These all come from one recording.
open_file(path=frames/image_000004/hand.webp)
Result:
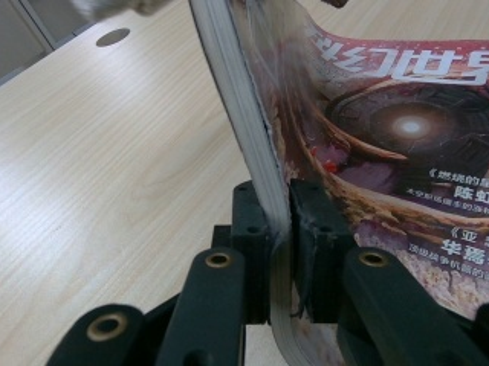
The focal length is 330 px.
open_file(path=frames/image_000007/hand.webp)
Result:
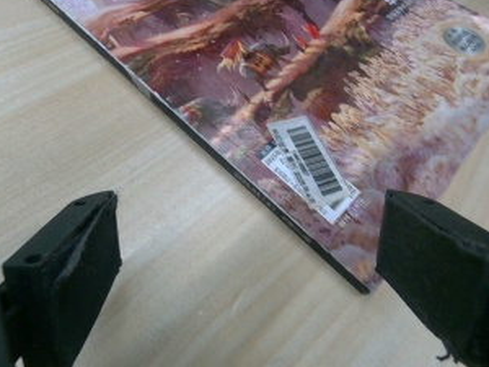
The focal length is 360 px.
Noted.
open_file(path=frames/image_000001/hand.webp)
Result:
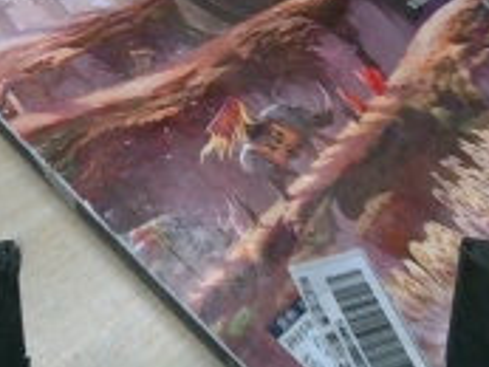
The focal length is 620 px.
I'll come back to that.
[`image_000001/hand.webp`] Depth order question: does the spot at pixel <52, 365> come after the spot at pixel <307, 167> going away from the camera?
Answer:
no
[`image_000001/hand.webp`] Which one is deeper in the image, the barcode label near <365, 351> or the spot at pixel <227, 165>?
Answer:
Probably the spot at pixel <227, 165>.
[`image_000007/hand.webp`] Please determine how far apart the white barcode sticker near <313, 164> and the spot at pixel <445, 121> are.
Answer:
approx 7.9 cm
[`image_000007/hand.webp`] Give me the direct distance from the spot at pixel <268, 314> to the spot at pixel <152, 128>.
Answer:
Around 8.4 cm, point to point.
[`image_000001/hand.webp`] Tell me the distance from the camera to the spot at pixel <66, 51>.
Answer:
Roughly 16.2 cm from the viewpoint.
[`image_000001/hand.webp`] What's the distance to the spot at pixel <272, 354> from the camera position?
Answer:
The spot at pixel <272, 354> sits about 12.4 cm away.
